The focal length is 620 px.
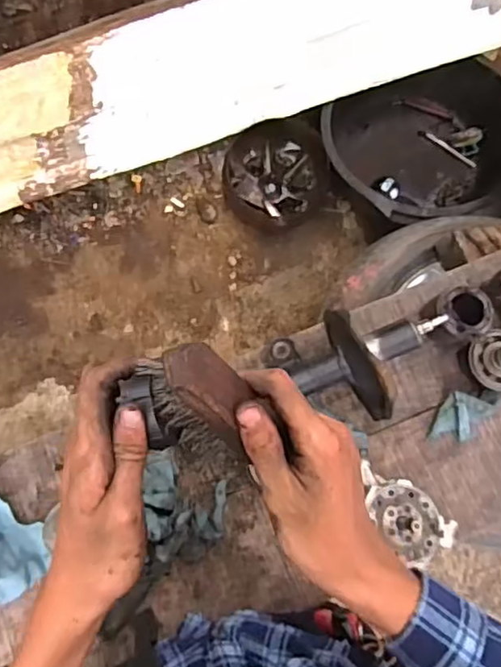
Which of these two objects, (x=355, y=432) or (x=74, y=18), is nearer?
(x=355, y=432)

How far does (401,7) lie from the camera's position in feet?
4.335

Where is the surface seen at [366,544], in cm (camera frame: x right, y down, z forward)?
(6.2, 11.8, 37.6)

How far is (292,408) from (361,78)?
4.006 feet

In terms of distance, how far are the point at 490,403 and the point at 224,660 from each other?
605 millimetres

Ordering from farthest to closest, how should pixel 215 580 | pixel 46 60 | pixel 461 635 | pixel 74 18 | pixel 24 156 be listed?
pixel 74 18, pixel 24 156, pixel 46 60, pixel 215 580, pixel 461 635

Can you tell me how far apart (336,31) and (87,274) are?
0.760 m

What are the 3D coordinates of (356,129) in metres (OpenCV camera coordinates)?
(0.264, -0.534, 1.618)

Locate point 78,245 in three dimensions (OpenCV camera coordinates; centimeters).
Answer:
(-41.4, -21.4, 142.4)

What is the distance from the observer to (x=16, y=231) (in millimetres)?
1392

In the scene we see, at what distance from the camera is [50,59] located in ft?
3.568

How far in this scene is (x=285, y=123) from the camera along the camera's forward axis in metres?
1.448

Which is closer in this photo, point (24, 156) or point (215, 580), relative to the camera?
point (215, 580)

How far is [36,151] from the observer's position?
1.219 m

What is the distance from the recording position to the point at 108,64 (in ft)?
3.728

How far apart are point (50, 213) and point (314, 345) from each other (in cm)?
79.8

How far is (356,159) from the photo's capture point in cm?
165.5

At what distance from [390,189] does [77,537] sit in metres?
1.265

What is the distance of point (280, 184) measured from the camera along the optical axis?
151.6 centimetres

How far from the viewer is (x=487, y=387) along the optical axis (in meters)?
0.914

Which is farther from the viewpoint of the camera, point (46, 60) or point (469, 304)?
point (46, 60)

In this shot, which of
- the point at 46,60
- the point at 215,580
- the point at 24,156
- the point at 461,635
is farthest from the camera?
the point at 24,156

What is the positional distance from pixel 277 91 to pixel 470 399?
2.600 ft
